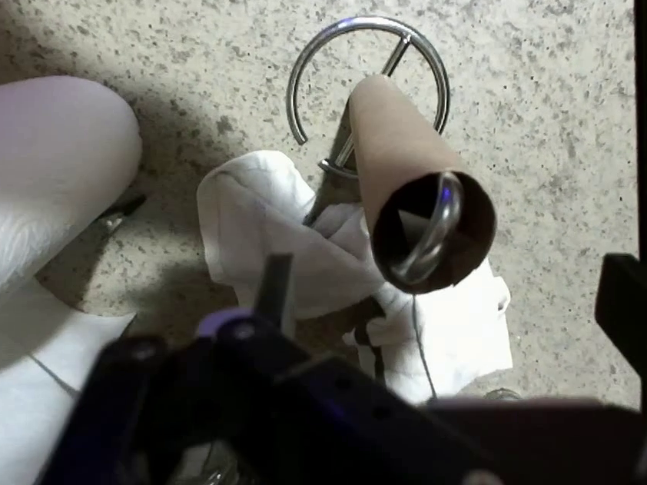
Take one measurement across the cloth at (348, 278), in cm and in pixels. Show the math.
Real size ≈ 33.2 cm
Edges: (196, 199), (511, 363)
Apparent size = sqrt((511 - 196)^2 + (363 - 199)^2) = 355 px
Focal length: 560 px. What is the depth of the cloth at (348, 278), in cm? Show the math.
Depth = focal length * real size / apparent size = 560 * 33.2 / 355 = 52.4 cm
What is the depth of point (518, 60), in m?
0.457
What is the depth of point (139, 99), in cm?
46.3
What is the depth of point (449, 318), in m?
0.486
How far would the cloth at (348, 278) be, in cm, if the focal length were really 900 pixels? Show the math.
Depth = focal length * real size / apparent size = 900 * 33.2 / 355 = 84.2 cm
